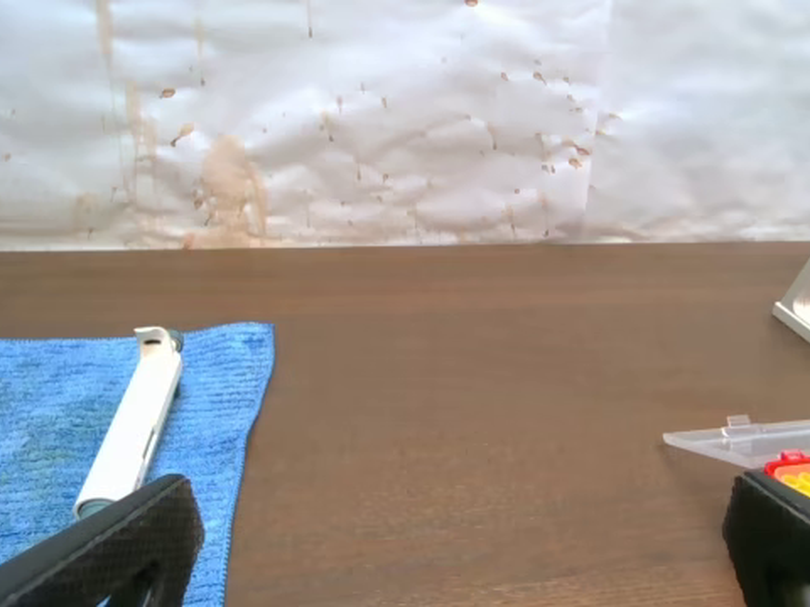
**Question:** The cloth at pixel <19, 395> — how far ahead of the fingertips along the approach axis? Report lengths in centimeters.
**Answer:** 20.9 centimeters

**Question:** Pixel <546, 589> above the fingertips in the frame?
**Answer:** no

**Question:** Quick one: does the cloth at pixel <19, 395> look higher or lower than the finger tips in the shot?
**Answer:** higher

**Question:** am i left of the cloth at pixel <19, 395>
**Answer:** no

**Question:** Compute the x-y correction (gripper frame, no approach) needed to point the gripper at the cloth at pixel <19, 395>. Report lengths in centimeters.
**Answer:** 30.3 centimeters left; 14.2 centimeters down

